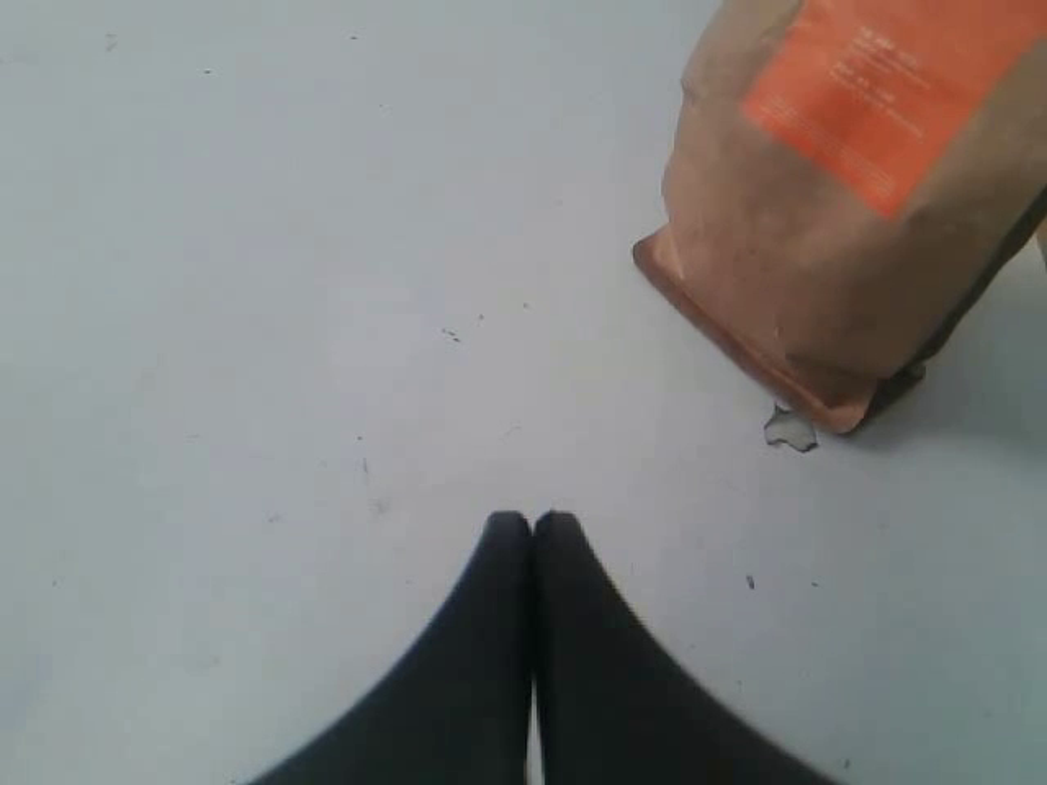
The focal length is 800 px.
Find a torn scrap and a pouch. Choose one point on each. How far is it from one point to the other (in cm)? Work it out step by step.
Torn scrap: pixel (790, 429), depth: about 31.6 cm
Pouch: pixel (835, 211), depth: about 26.3 cm
Difference across the image: about 7.5 cm
Depth difference = 31.6 - 26.3 = 5.3 cm
Total distance = sqrt(difference across the image^2 + depth difference^2) = sqrt(7.5^2 + 5.3^2) = 9.2 cm
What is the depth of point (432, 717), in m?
0.068
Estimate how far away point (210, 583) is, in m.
0.256
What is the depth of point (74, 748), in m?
0.226
